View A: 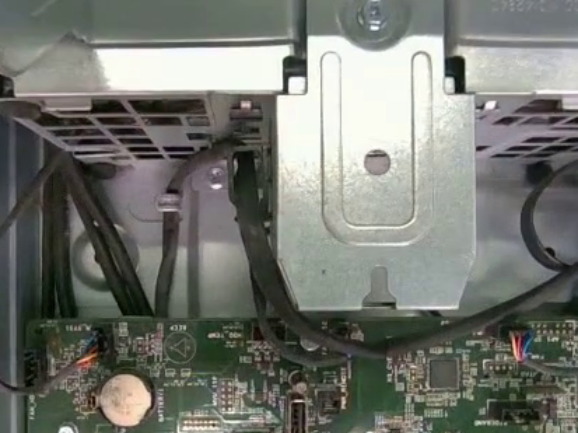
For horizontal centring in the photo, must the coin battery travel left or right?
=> Right.
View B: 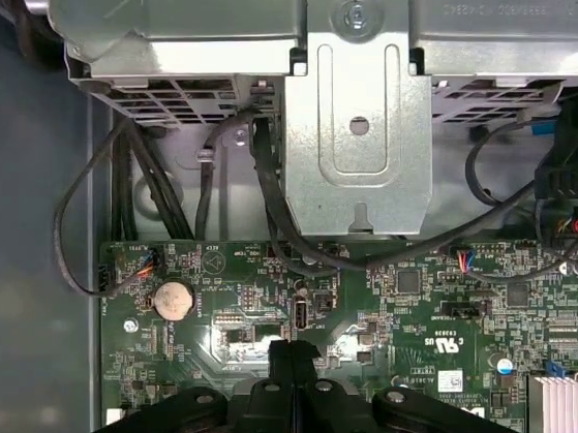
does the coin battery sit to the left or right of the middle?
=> Left.
